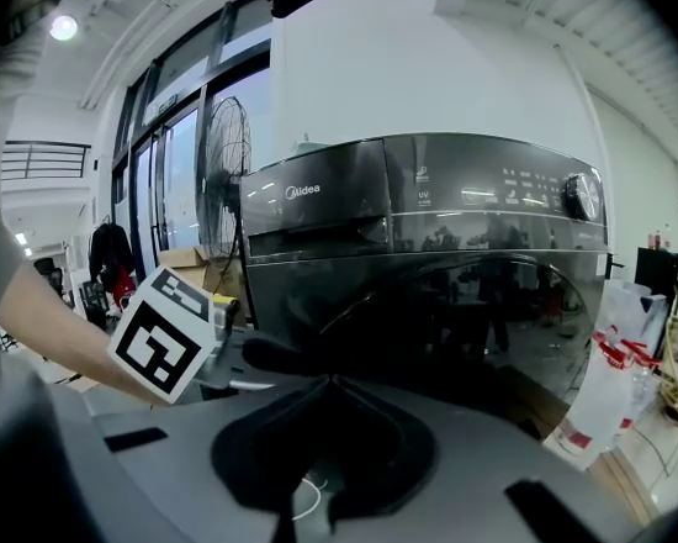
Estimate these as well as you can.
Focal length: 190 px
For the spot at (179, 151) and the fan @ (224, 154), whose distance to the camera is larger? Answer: The spot at (179, 151)
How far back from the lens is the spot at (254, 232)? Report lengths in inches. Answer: 9.7 in
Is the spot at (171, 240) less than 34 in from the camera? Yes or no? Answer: No
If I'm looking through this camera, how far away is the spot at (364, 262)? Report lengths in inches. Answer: 8.3 in
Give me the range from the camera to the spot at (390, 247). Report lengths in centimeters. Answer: 20.2 cm
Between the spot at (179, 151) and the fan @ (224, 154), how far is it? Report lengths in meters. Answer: 1.475 m
